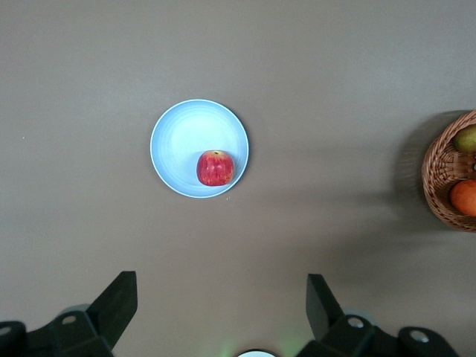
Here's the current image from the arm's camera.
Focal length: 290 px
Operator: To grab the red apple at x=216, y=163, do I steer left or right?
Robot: left
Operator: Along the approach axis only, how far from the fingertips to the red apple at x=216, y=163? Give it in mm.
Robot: 387mm
